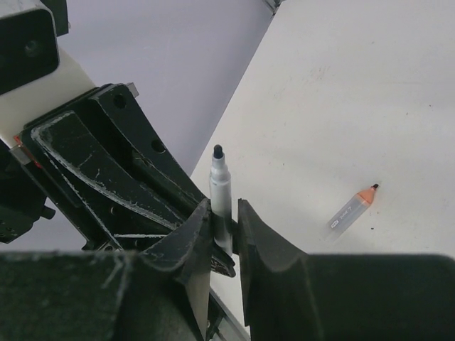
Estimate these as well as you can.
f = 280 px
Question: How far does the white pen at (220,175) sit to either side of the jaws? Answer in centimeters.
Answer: That's 0.2 cm left.

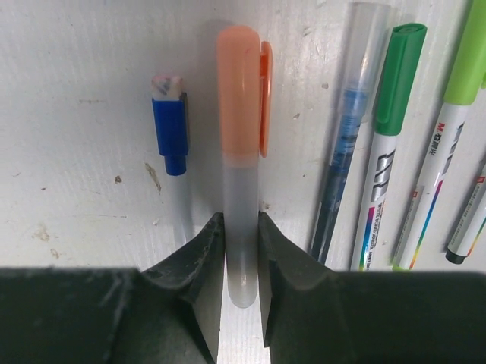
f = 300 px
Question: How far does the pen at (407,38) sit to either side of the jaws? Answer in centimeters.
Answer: That's 6.1 cm right.

